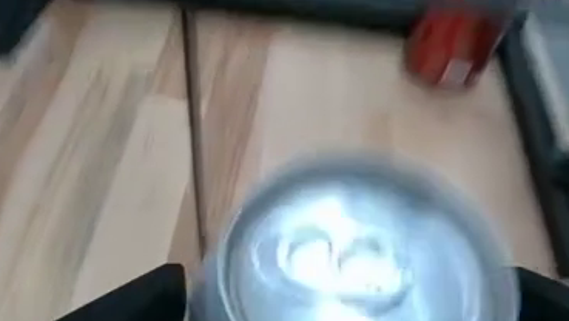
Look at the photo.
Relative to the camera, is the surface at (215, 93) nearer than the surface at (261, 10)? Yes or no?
Yes.
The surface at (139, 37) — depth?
~40.3 centimeters.
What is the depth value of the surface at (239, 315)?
~8.4 centimeters.
